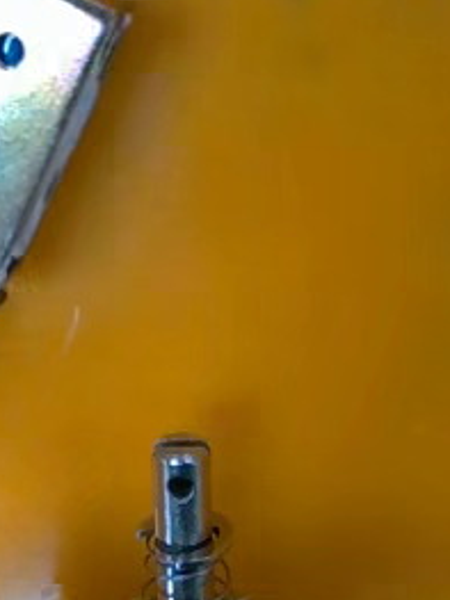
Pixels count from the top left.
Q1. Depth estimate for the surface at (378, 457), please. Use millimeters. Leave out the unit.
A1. 101

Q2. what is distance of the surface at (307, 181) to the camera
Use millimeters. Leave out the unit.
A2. 90

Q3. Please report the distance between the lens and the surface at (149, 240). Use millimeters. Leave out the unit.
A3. 92

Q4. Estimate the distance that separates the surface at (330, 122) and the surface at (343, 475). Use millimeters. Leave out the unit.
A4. 39

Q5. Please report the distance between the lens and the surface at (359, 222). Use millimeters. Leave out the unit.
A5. 92

